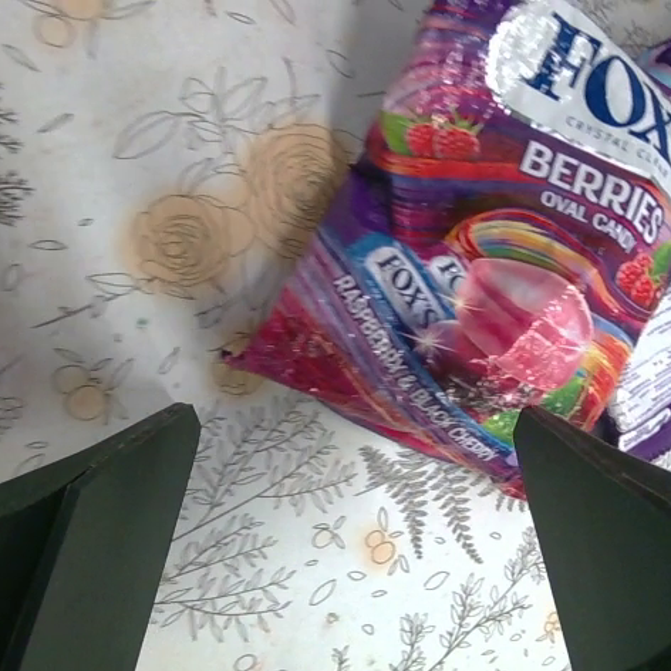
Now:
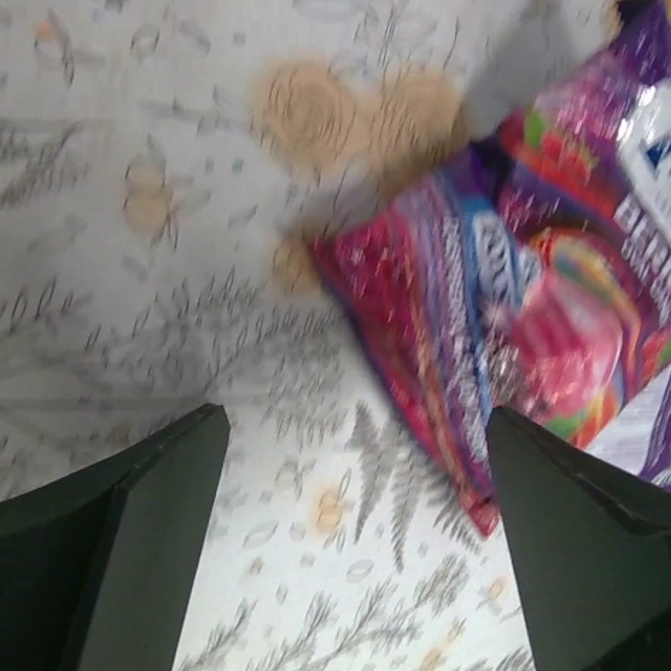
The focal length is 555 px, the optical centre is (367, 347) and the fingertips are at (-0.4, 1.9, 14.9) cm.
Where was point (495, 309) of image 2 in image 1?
[424, 334]
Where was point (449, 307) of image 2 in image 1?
[379, 357]
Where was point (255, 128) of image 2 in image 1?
[139, 284]
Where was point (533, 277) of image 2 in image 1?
[459, 277]
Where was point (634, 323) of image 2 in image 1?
[588, 269]
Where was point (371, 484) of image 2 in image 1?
[410, 504]
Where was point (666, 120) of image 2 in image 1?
[538, 40]
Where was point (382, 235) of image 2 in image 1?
[282, 324]
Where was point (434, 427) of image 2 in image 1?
[433, 447]
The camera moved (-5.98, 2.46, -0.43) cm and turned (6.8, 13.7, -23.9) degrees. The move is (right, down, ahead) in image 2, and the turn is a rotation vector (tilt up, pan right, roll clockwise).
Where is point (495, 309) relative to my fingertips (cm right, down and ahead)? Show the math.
In image 1: (424, 334)
Lens distortion: small
With the camera's turn undone = (424, 334) rotated by (-6.8, -13.7, 23.9) degrees = (281, 395)
Shift in x = 281 − 495 = -214 px
Pixels from centre = 281 − 367 = -86 px
Depth = (focal length × move right − pixels from centre × move ahead) ÷ shift = (555 × (-5.98) − (-86) × (-0.43)) ÷ (-214) = (-3318.9 − 36.98) ÷ (-214) = -3355.88 ÷ (-214) = 15.7 cm
Right of the camera = (x − centre x) × depth ÷ focal length = (495 − 367) × 15.7 ÷ 555 = 3.6 cm
Down from the camera = (y − centre y) × depth ÷ focal length = (309 − 347) × 15.7 ÷ 555 = -1.1 cm
Offset = (right, down, depth) − fingertips = (3.6, -1.1, 15.7) − (-0.4, 1.9, 14.9) = (4.0, -3.0, 0.8) cm
Would closing now pinch that exact spot? no
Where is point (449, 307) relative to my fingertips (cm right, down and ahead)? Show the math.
In image 1: (379, 357)
Lens distortion: small
With the camera's turn undone = (379, 357) rotated by (-6.8, -13.7, 23.9) degrees = (228, 399)
Shift in x = 228 − 449 = -221 px
Pixels from centre = 228 − 367 = -139 px
Depth = (focal length × move right − pixels from centre × move ahead) ÷ shift = (555 × (-5.98) − (-139) × (-0.43)) ÷ (-221) = (-3318.9 − 59.77) ÷ (-221) = -3378.67 ÷ (-221) = 15.3 cm
Right of the camera = (x − centre x) × depth ÷ focal length = (449 − 367) × 15.3 ÷ 555 = 2.3 cm
Down from the camera = (y − centre y) × depth ÷ focal length = (307 − 347) × 15.3 ÷ 555 = -1.1 cm
Offset = (right, down, depth) − fingertips = (2.3, -1.1, 15.3) − (-0.4, 1.9, 14.9) = (2.7, -3.0, 0.4) cm
Would closing now pinch that exact spot? no
